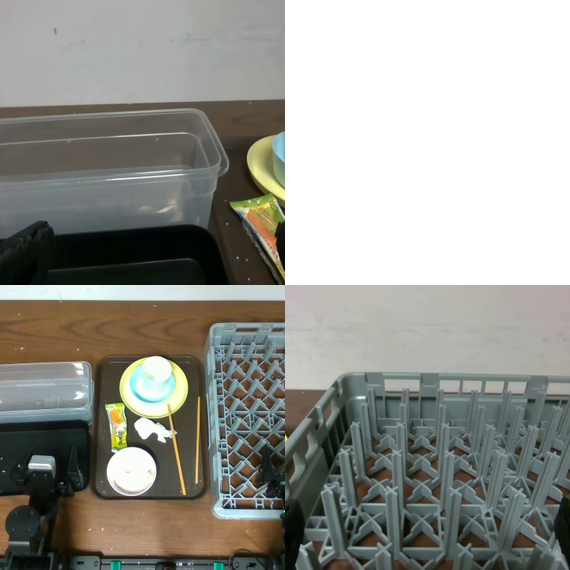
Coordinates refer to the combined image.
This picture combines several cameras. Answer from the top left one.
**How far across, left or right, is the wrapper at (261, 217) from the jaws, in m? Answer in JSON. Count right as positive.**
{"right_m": 0.112}

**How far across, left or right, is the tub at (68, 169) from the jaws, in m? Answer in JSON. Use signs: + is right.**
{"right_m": -0.137}

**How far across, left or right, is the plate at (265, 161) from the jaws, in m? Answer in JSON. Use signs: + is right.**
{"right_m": 0.155}

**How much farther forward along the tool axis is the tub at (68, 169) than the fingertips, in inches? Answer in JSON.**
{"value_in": 9.6}

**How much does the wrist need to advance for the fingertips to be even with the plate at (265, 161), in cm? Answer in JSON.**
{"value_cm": 27.0}

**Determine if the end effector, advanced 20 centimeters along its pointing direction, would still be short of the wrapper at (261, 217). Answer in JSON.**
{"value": false}

